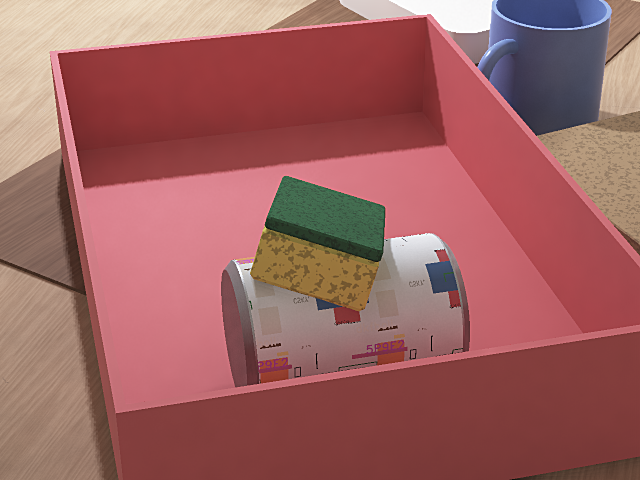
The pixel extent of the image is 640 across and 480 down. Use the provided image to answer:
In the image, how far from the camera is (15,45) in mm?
1045

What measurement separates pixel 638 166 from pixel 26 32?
20.84 inches

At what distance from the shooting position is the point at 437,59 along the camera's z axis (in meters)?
0.879

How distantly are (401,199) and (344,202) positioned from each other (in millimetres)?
165

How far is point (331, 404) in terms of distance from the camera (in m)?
0.553

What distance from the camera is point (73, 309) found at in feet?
2.384

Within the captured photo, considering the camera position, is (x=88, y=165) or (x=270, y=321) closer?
(x=270, y=321)

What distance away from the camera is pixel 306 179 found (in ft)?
2.765

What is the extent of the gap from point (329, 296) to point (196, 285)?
15.3 centimetres

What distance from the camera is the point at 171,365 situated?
2.209ft

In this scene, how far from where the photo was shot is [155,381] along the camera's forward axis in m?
0.662

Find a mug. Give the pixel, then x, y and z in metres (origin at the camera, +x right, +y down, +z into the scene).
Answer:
(549,59), at (0.152, -0.119, 0.856)

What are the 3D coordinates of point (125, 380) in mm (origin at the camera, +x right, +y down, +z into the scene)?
(-99, 72, 663)

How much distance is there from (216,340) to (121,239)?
0.399ft

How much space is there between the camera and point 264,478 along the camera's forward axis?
565 millimetres

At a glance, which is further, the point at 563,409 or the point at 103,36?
the point at 103,36

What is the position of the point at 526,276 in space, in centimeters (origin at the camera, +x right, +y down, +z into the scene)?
(11.9, 2.1, 74.4)

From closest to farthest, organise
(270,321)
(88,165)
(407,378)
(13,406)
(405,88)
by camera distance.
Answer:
(407,378)
(270,321)
(13,406)
(88,165)
(405,88)
